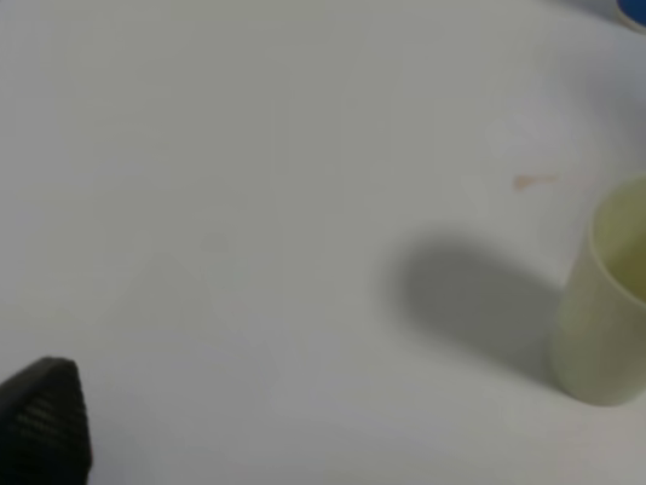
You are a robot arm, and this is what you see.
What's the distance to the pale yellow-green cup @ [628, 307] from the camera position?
Roughly 28.2 cm
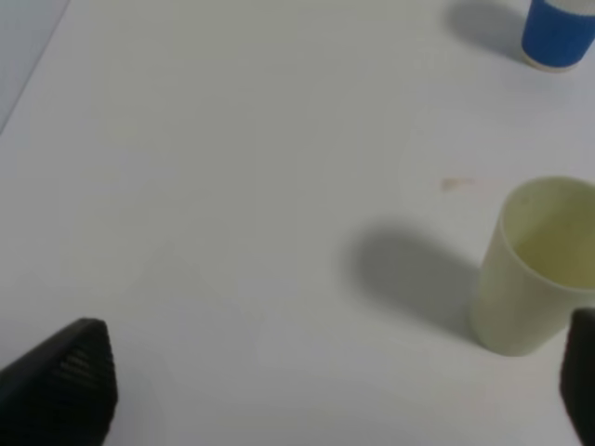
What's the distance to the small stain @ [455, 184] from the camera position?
Roughly 44.3 cm
